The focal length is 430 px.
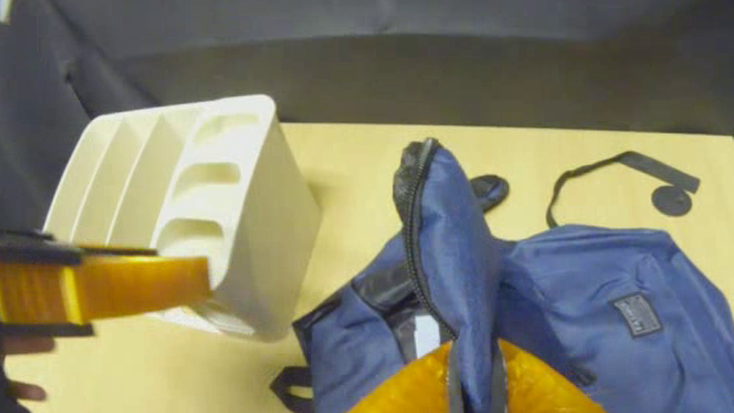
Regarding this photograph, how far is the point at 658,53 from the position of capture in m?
0.423

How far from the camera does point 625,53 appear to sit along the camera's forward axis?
44.2 centimetres

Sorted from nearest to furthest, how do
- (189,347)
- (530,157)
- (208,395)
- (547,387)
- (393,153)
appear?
(547,387) → (208,395) → (189,347) → (530,157) → (393,153)

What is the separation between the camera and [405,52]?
561 mm

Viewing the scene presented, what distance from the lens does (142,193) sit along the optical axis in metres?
0.462

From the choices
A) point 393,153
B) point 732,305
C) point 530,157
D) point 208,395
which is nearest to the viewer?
point 732,305

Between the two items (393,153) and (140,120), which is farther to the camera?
(393,153)

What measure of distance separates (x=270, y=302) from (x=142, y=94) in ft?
2.359

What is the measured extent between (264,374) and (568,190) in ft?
1.488

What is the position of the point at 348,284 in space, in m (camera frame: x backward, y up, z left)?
(-0.445, -0.090, 0.021)

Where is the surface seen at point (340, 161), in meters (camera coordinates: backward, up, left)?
(-0.673, 0.079, 0.042)

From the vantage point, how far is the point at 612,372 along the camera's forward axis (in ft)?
1.002

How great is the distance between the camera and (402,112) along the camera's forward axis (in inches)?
26.52

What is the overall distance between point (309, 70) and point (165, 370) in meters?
0.535

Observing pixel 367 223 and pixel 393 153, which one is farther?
pixel 393 153

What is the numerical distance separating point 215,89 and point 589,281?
724 mm

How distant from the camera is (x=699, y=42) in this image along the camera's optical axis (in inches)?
15.11

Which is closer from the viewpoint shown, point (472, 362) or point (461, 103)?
point (472, 362)

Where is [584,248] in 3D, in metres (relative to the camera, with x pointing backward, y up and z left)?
(-0.399, -0.050, -0.218)

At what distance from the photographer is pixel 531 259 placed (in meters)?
0.412

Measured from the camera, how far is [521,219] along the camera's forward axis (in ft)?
1.660

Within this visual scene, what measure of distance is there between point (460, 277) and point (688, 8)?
1.607 ft

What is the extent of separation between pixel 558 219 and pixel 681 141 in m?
0.269
